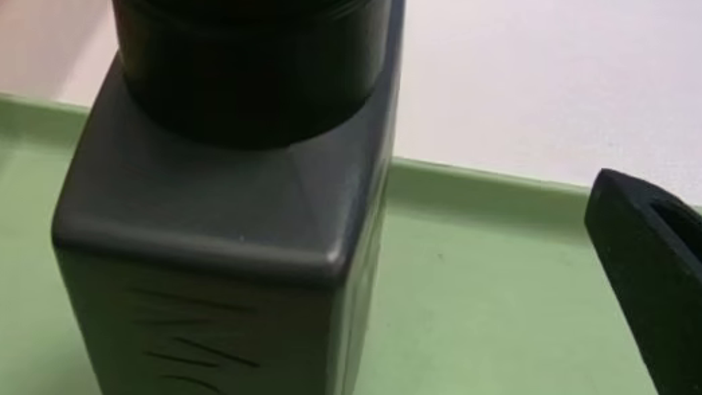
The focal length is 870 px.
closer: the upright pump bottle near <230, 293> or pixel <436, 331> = upright pump bottle near <230, 293>
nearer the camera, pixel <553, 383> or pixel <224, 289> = pixel <224, 289>
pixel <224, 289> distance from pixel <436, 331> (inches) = 4.7
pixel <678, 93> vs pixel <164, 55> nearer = pixel <164, 55>
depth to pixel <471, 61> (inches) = 10.6
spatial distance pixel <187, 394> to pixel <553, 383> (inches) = 4.3
